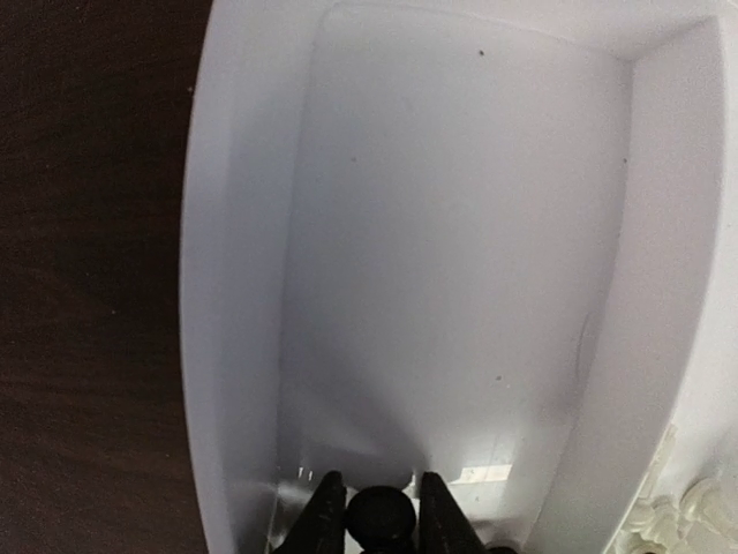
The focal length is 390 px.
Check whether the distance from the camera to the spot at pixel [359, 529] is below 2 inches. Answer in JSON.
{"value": false}
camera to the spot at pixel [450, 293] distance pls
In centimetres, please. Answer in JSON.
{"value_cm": 8.4}
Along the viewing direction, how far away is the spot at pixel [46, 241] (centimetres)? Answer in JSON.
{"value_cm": 8.7}
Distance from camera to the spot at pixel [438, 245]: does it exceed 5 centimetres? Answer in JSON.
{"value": true}
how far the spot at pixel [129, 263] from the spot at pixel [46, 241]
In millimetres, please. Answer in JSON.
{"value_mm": 36}
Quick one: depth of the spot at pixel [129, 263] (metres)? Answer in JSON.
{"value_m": 0.088}
